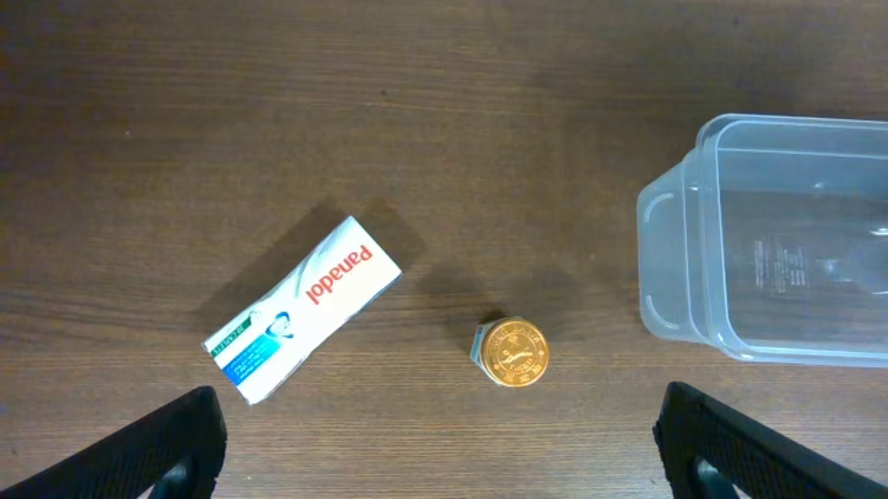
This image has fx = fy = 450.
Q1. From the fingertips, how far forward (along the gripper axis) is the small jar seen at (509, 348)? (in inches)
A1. 5.5 in in the pointing direction.

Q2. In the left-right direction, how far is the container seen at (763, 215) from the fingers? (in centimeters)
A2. Estimate: 24.3 cm to the right.

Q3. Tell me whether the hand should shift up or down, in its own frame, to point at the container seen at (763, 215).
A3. For pointing at the container seen at (763, 215), the required vertical shift in the gripper frame is down.

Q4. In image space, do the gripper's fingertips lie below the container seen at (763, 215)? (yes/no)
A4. Yes.

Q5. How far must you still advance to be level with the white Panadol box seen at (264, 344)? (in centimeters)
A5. 14.7 cm along the approach axis.

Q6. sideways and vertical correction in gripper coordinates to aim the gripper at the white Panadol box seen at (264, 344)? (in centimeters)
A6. It's 10.9 cm to the left and 9.8 cm down.

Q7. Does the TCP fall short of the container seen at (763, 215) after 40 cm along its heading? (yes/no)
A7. no

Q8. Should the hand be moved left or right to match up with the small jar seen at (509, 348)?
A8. Right, I think.

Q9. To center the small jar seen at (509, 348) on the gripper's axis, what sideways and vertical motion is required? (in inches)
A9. In the end effector's frame, pointing the fingers straight at the small jar seen at (509, 348) calls for a shift of 1.5 in to the right and 3.7 in down.

